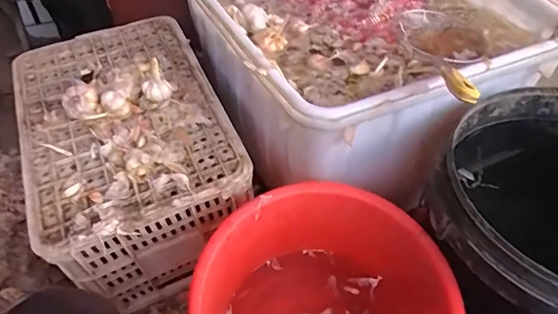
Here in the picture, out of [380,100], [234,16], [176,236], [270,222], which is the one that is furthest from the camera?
[234,16]

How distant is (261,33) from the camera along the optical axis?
793 millimetres

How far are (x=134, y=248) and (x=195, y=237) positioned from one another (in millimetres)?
103

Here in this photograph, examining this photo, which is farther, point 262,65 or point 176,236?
point 176,236

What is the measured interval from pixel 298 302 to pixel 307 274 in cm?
5.5

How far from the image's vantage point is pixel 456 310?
1.735ft

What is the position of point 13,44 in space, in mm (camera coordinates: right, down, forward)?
(-846, -357, 1342)

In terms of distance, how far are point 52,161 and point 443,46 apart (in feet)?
2.338

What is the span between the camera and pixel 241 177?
0.677 meters

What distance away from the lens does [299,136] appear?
25.92 inches

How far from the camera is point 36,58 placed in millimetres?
867

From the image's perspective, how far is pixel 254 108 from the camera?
2.563 ft

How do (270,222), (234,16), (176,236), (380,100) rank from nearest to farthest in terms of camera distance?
(380,100)
(270,222)
(176,236)
(234,16)

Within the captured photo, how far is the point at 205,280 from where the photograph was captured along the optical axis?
557 millimetres

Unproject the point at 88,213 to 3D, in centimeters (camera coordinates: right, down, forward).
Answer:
(-28.4, 8.3, 62.8)

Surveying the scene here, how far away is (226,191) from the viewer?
0.670 metres

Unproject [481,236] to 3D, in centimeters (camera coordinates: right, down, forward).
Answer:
(23.9, 9.4, 49.9)

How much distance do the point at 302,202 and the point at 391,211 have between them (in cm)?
13.3

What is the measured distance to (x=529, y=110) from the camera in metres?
0.680

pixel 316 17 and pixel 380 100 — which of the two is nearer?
pixel 380 100

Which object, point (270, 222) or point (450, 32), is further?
point (450, 32)

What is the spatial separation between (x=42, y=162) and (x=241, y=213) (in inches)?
14.18

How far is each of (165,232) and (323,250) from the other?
0.916 ft
